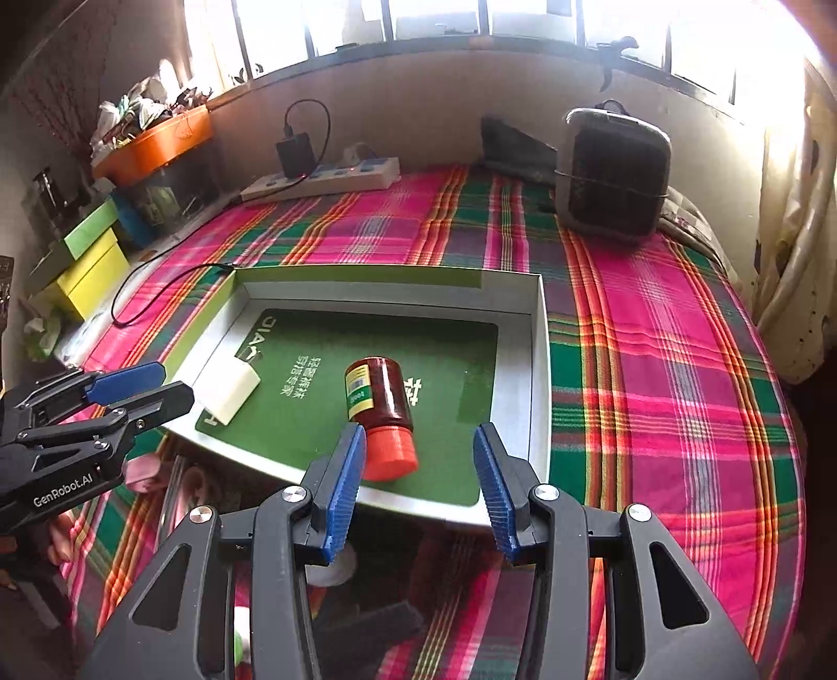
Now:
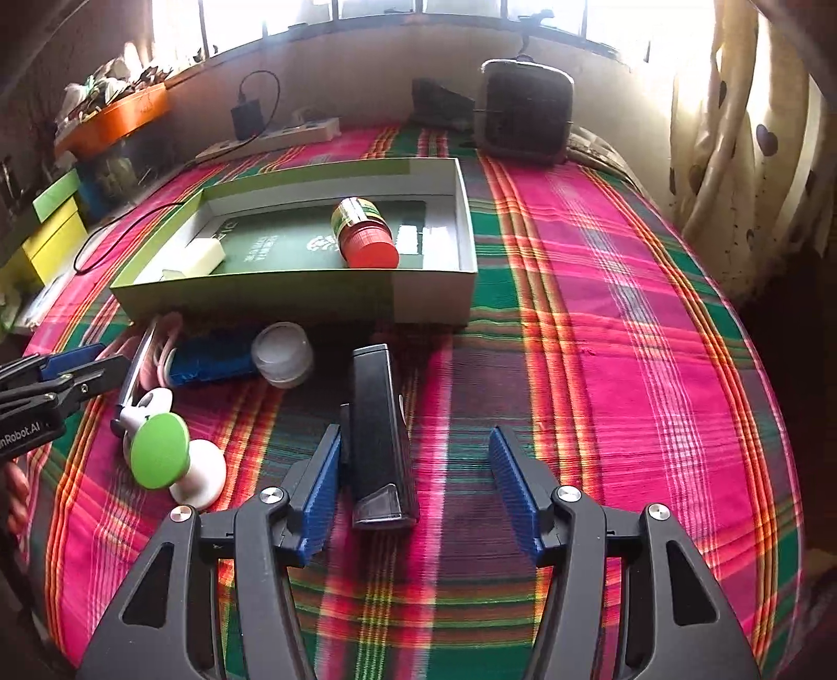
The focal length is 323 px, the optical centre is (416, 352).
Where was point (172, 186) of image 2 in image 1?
[216, 227]
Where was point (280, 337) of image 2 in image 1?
hidden
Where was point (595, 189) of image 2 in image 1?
[683, 281]
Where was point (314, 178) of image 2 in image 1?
[363, 280]
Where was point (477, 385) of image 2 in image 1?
[516, 609]
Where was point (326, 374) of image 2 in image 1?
[369, 579]
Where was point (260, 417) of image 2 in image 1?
hidden
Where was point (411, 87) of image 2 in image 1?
[480, 126]
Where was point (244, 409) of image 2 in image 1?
hidden
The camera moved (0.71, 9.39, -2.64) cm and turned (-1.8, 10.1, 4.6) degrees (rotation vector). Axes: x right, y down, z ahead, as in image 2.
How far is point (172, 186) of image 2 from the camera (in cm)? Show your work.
In image 1: (216, 227)
Lens distortion: too large to triangulate
Estimated depth ≈ 36.4 cm
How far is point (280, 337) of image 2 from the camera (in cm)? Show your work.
In image 1: hidden, so can't triangulate
Estimated depth ≈ 13.8 cm
